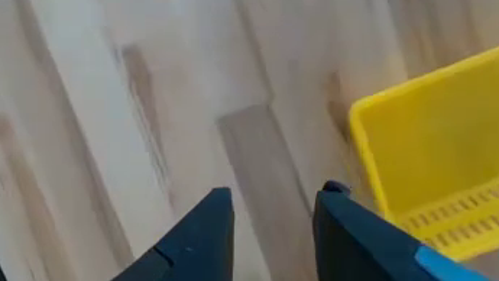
Should the end effector go left or right so it's aligned with the yellow basket located at <498, 144>?
right

I need the approach-axis distance from the fingertips to the yellow basket located at <498, 144>. [cm]
21cm

